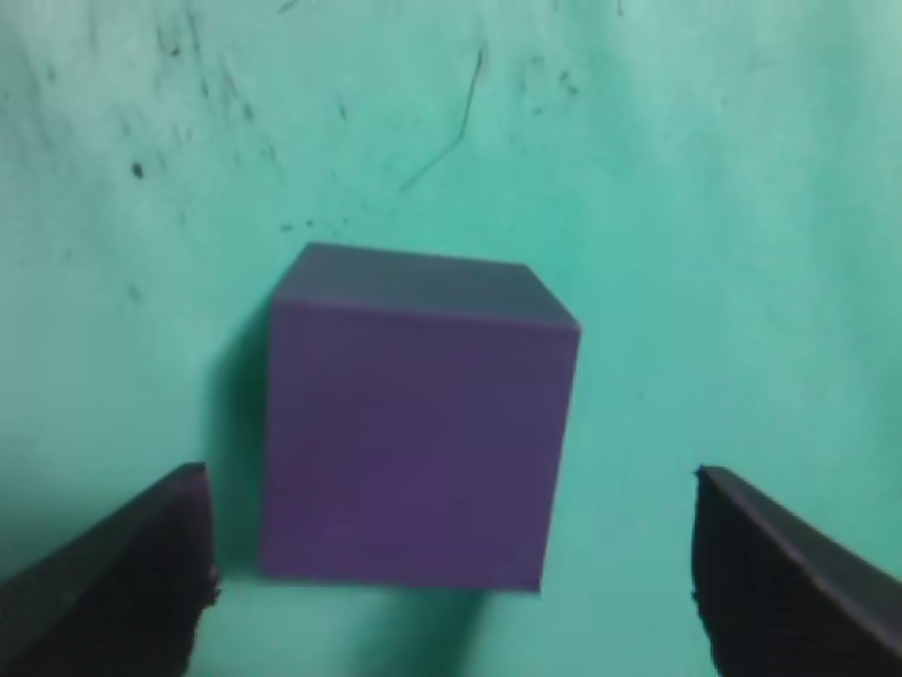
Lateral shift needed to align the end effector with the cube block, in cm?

left: 0.7 cm

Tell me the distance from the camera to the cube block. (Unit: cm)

approx. 12.5 cm

